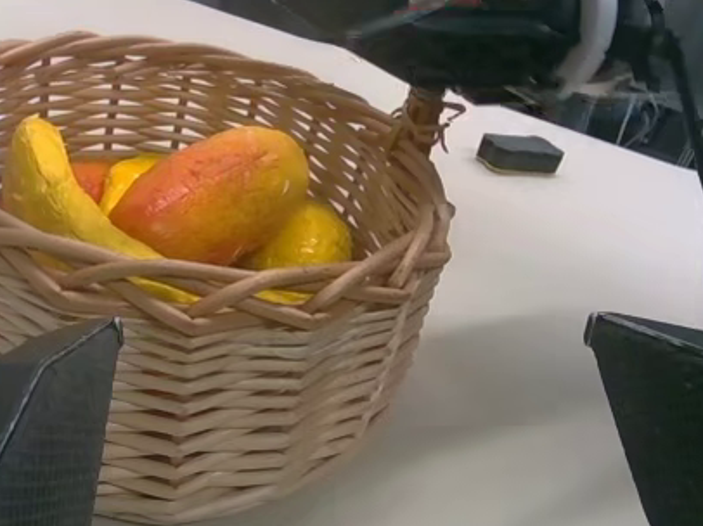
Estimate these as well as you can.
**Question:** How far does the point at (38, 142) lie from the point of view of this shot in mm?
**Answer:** 226 millimeters

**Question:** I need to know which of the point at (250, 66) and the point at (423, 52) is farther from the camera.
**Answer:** the point at (250, 66)

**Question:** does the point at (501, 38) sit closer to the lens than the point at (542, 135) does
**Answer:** yes

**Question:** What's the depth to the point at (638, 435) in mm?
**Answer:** 92 millimeters

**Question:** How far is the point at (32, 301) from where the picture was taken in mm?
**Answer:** 164 millimeters

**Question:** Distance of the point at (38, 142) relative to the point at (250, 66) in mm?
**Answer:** 116 millimeters

